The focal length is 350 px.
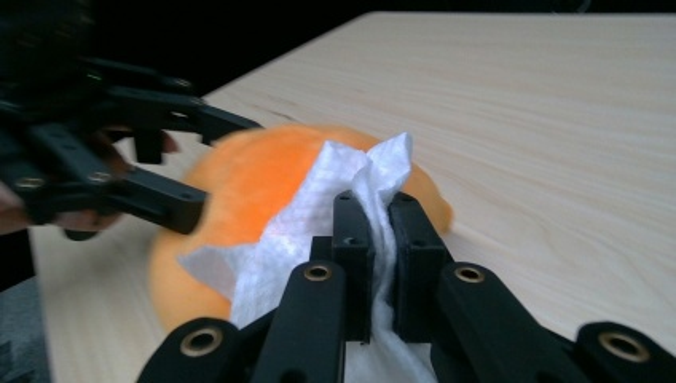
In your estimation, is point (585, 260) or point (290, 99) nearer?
point (585, 260)

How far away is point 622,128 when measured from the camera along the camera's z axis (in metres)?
0.247

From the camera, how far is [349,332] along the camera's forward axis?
0.254ft

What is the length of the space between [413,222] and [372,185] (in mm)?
19

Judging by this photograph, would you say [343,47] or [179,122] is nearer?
[179,122]

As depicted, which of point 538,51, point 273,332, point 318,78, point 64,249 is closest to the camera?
point 273,332

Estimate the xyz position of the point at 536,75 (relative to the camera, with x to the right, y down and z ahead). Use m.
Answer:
(0.191, -0.111, 0.330)

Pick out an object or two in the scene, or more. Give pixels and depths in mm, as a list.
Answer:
- orange plush ball (241, 182): 133 mm
- wipe (319, 216): 98 mm

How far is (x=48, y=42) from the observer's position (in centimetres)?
16.5

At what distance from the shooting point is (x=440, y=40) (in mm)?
457

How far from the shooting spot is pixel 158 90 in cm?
20.5

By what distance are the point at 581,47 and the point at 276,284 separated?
16.22 inches

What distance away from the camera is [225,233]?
0.119 meters

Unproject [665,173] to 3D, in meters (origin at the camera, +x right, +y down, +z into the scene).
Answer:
(0.198, -0.011, 0.208)

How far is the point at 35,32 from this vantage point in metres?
0.158

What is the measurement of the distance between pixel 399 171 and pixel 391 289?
3.8cm

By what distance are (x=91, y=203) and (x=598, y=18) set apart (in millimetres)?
518

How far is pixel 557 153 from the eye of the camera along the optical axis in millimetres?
243
